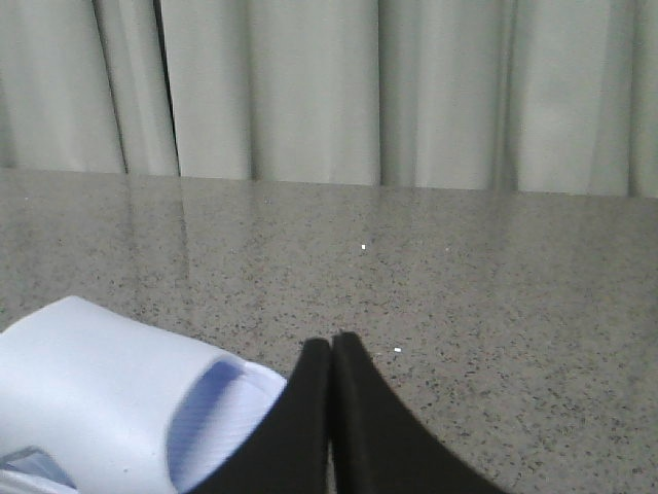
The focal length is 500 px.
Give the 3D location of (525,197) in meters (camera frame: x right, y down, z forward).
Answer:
(0.226, -0.046, 0.591)

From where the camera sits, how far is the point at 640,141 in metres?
0.59

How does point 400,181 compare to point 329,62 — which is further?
point 400,181

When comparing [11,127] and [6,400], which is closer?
[6,400]

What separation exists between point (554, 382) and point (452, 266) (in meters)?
0.15

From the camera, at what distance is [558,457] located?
22.2cm

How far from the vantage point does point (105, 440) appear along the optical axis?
173 millimetres

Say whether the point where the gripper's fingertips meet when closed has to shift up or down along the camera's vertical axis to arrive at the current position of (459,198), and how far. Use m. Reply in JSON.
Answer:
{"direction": "up", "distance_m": 0.076}

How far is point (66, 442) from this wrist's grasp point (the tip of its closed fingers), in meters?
0.11

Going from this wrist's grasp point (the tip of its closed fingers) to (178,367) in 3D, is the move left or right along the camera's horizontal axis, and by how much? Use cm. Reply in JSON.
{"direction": "left", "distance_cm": 6.4}

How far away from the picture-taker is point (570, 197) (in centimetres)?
58.8

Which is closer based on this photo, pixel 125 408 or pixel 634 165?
pixel 125 408

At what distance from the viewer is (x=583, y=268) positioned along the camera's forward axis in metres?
0.41

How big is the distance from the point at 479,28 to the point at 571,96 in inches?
5.11

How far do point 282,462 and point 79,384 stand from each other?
0.484 ft

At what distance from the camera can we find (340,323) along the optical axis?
0.32 metres

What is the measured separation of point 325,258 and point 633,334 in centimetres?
22.3

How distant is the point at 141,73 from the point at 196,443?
1.746 feet

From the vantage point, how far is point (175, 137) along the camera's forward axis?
25.78 inches

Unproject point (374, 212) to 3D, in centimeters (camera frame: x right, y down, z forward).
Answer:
(4.4, -2.5, 53.3)

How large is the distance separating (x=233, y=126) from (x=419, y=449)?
0.60 m

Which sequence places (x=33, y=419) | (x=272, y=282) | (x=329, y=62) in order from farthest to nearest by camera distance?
(x=329, y=62)
(x=272, y=282)
(x=33, y=419)

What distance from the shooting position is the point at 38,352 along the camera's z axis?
7.53 inches

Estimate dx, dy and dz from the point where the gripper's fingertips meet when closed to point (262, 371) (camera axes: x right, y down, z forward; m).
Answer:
(-0.034, 0.032, 0.121)

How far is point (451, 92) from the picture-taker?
58.3 centimetres

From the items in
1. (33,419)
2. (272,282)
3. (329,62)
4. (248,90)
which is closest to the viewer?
(33,419)

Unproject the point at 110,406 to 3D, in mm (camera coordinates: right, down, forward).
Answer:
(-80, 61, 182)
